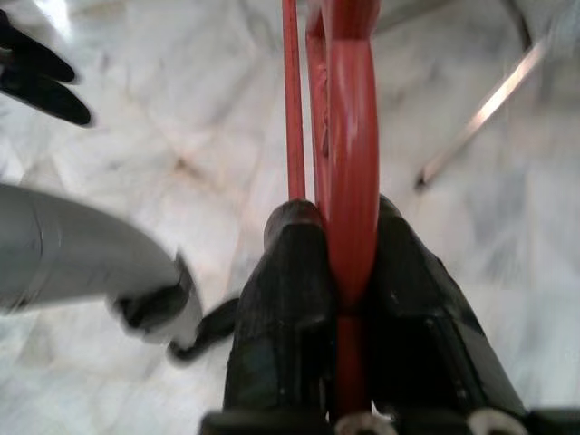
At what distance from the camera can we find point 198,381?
27.45 inches

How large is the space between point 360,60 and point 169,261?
38.3cm

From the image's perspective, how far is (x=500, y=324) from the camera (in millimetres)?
667

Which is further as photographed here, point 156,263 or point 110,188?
point 110,188

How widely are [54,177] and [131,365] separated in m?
0.58

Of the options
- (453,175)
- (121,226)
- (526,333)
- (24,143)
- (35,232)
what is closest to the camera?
(35,232)

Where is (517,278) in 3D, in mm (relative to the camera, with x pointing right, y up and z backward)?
(441, -122, -709)

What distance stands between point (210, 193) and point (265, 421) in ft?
2.84

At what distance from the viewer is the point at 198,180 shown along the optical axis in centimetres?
91.8

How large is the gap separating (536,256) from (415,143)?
1.149 feet

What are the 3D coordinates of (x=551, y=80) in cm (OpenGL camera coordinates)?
(64.0, 33.6, -89.1)

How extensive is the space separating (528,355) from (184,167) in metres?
0.84

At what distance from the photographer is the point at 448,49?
0.97 meters

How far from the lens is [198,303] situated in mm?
494

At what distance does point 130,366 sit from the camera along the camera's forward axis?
2.431 feet

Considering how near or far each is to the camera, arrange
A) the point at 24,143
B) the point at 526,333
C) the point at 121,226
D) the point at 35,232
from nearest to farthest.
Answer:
the point at 35,232
the point at 121,226
the point at 526,333
the point at 24,143

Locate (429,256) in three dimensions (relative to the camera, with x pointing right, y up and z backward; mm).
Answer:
(24, -7, -64)

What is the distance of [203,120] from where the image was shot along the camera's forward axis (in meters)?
1.01

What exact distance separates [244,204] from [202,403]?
1.398 feet

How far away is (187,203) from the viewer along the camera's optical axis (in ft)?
2.93

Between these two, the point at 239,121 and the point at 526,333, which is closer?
the point at 526,333

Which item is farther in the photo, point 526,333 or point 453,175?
point 453,175

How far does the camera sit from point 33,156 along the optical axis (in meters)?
1.05
